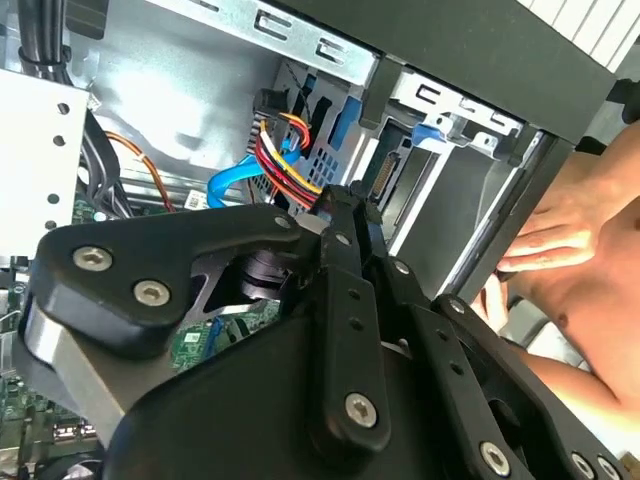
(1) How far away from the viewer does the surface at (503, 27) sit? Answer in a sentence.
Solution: From where the picture was taken, the surface at (503, 27) is about 150 millimeters away.
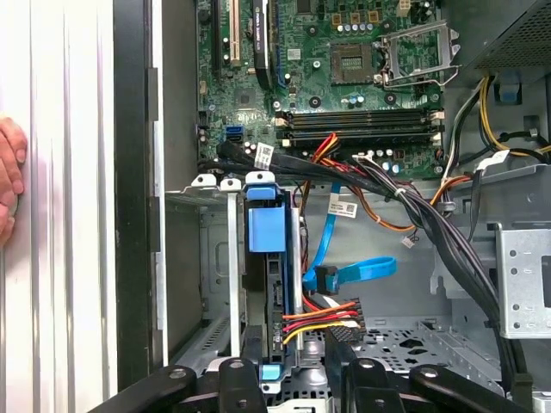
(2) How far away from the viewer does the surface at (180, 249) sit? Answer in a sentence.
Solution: From where the picture was taken, the surface at (180, 249) is about 291 millimeters away.
